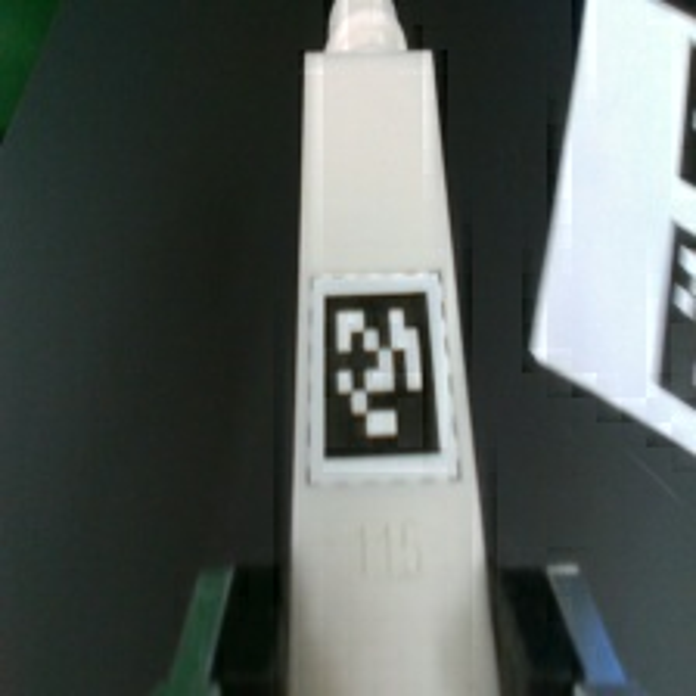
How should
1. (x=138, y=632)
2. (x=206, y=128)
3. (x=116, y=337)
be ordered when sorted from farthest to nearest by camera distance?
(x=206, y=128) → (x=116, y=337) → (x=138, y=632)

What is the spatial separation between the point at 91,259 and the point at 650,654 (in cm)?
25.0

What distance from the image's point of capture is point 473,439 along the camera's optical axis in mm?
208

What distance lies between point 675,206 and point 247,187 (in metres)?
0.20

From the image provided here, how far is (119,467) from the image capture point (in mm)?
197

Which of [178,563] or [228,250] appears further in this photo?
[228,250]

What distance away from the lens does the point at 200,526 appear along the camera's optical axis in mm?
195

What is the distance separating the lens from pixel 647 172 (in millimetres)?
236

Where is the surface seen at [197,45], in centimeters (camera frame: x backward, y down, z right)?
(-23.5, -8.0, -7.4)

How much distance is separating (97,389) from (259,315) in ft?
0.22

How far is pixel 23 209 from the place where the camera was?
214 mm

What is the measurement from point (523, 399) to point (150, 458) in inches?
6.16

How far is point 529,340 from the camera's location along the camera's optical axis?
217 millimetres

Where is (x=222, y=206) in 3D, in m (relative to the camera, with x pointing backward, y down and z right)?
(-0.220, -0.034, -0.059)

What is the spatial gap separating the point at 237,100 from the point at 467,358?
0.12m

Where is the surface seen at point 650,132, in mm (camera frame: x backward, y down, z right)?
(-240, -58, 145)

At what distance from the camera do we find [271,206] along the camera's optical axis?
0.22 meters

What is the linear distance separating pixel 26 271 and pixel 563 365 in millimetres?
233

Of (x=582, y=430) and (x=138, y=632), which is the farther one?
(x=582, y=430)

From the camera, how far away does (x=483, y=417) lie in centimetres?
21.0

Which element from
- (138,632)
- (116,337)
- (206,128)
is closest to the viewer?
(138,632)

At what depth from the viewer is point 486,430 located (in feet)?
0.69
